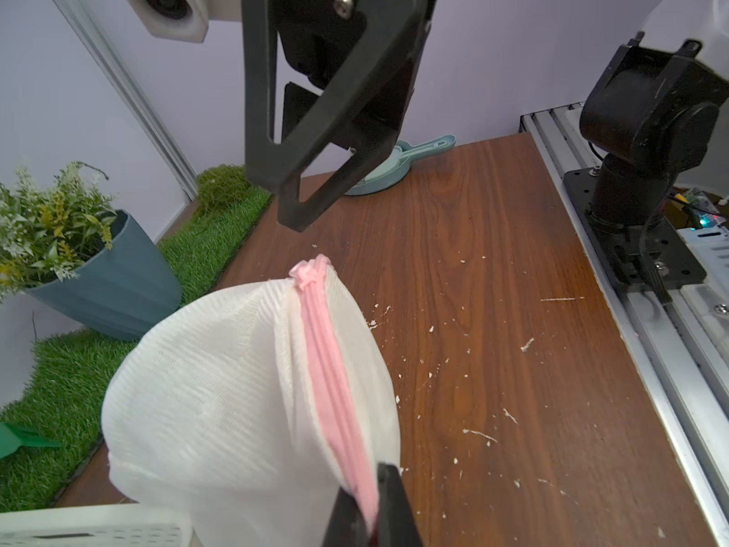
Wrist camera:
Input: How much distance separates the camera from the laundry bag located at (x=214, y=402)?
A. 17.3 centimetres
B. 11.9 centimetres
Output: B
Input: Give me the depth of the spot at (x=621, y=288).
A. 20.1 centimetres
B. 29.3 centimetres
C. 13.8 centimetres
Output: B
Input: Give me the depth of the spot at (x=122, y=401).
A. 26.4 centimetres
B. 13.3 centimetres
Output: B
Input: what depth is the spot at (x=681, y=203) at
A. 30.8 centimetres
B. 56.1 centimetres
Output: A
